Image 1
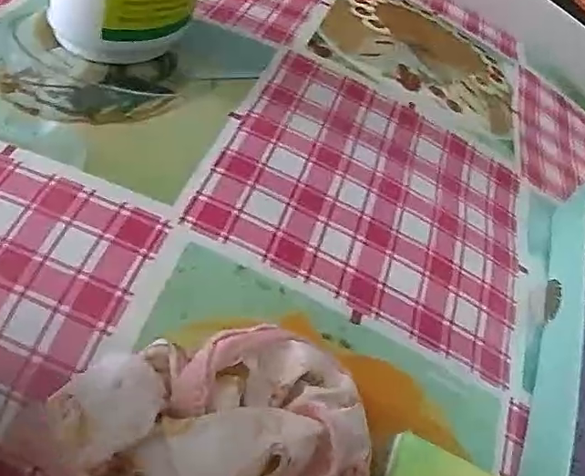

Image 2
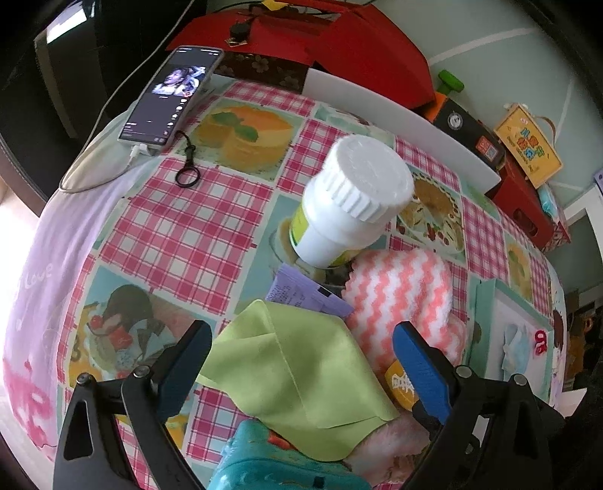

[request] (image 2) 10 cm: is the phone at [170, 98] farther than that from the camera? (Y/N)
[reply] Y
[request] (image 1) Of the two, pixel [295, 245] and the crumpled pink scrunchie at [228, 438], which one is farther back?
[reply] pixel [295, 245]
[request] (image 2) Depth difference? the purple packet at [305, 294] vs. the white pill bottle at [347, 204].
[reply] about 5.7 cm
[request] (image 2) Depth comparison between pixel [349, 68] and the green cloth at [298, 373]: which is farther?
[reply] pixel [349, 68]
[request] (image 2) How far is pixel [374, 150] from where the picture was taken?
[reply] about 11.3 cm
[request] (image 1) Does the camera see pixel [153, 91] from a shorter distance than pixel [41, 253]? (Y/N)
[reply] N
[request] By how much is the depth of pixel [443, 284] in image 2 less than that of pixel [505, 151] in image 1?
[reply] 11.4 cm
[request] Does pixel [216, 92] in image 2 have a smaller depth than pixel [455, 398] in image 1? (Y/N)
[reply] N
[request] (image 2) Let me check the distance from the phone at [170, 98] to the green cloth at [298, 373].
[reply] about 29.9 cm
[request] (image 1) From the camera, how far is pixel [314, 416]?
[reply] about 11.1 cm
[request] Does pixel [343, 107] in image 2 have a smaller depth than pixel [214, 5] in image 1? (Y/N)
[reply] N
